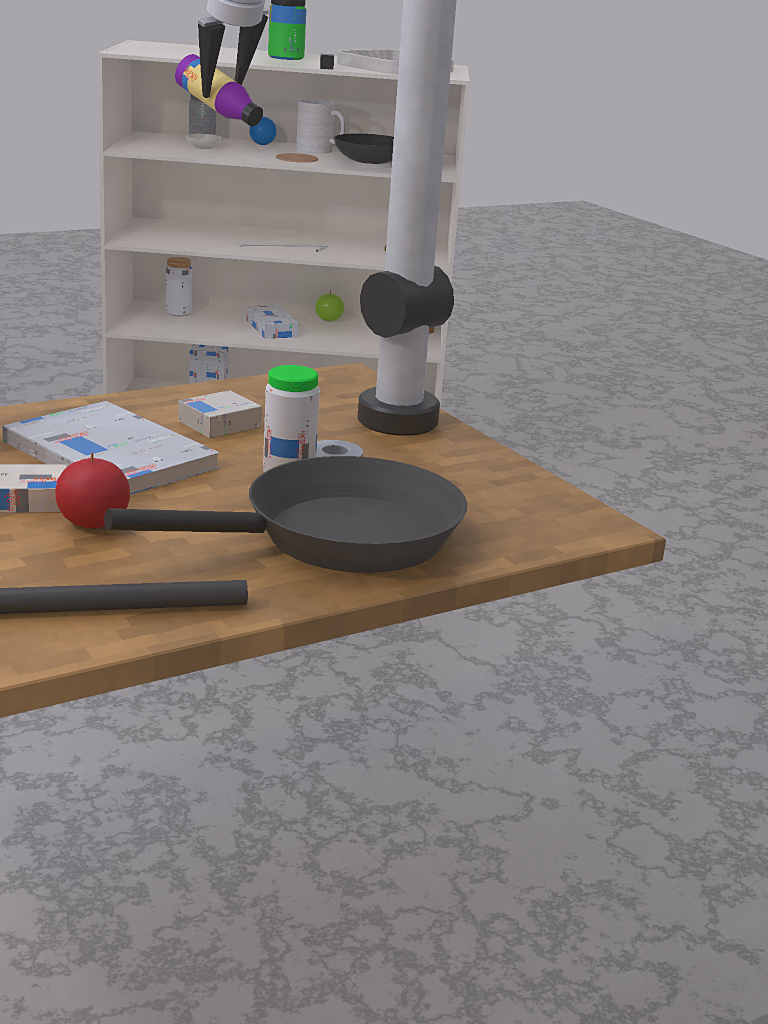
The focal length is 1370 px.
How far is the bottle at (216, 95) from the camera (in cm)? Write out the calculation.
Actual size ≈ 4.9 cm
Edges: (209, 106), (229, 77)
Size in the image = sqrt((229 - 209)^2 + (106 - 77)^2) = 35 px
Distance from the camera = focal length * actual size / size in the image = 1370 * 4.9 / 35 = 191.8 cm
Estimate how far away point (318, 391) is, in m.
1.61
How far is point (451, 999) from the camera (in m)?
1.95
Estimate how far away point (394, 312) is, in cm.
174.6
